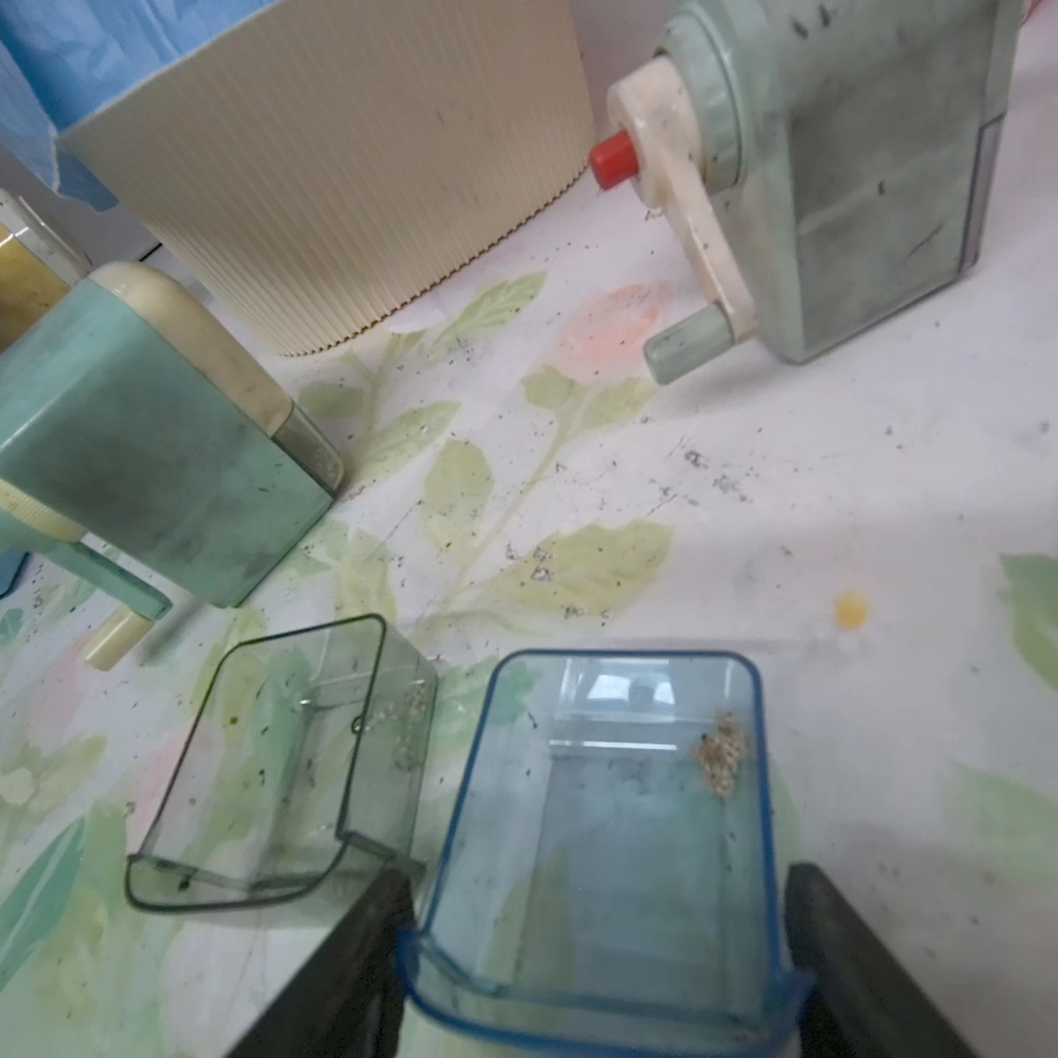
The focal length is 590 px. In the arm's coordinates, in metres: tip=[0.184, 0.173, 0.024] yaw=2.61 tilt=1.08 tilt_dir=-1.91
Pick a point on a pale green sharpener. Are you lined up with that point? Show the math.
Pale green sharpener: pixel (132, 435)
Where the gripper would land if lowered vertically: (640, 904)
Gap right in the image ≈ -0.119 m
Gap up in the image ≈ 0.099 m
Image right, in the arm's axes = (cos(yaw), sin(yaw)) = (cos(2.61), sin(2.61)) = (-0.862, 0.507)
Image up, in the arm's axes = (-sin(yaw), cos(yaw)) = (-0.507, -0.862)
Move = gap right × image right + gap up × image up = -0.119 × (-0.862, 0.507) + 0.099 × (-0.507, -0.862) = (0.052, -0.146) m
New position = tip + move = (0.184, 0.173) + (0.052, -0.146) = (0.236, 0.027) m
Distance to move = √(0.052² + (-0.146)²) = 0.155 m
Lined up (within 0.02 m)? 0.155 ≥ 0.02, so no
